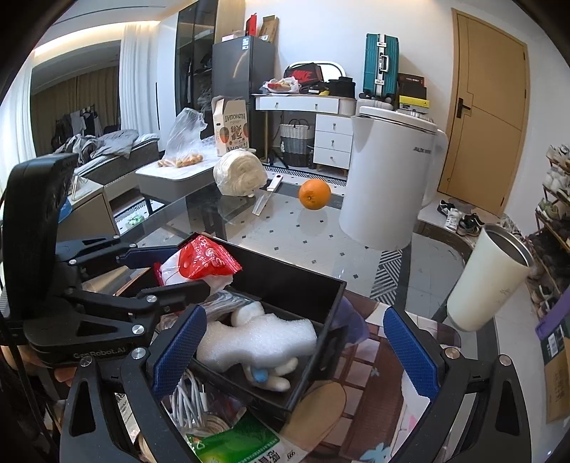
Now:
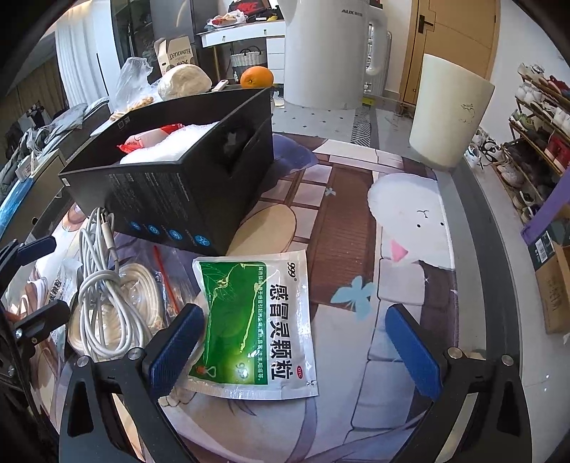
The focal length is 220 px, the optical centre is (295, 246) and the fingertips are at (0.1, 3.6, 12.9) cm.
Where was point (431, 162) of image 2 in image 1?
[462, 329]
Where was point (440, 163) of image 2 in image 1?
[468, 329]
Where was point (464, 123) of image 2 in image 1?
[497, 303]
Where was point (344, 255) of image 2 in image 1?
[375, 428]
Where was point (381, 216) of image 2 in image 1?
[408, 396]
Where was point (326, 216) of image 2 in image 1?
[368, 396]
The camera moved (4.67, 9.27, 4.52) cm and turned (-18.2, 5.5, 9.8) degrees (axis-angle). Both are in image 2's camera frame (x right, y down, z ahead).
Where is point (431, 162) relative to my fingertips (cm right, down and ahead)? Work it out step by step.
Match in image 1: (462, 329)
Lens distortion: too large to triangulate
Depth by eye ≈ 20.1 cm
Right of the camera ≈ 15.5 cm
Down from the camera ≈ -9.7 cm
Offset = (right, down, depth) - fingertips = (15.5, -9.7, 20.1) - (0.1, 3.6, 12.9) = (15.4, -13.3, 7.2) cm
Between the fingers? no
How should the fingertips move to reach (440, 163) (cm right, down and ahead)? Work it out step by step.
Match in image 1: (468, 329)
Lens distortion: too large to triangulate
Depth by eye ≈ 19.6 cm
Right of the camera ≈ 16.4 cm
Down from the camera ≈ -9.5 cm
Offset = (right, down, depth) - fingertips = (16.4, -9.5, 19.6) - (0.1, 3.6, 12.9) = (16.3, -13.1, 6.7) cm
Between the fingers? no
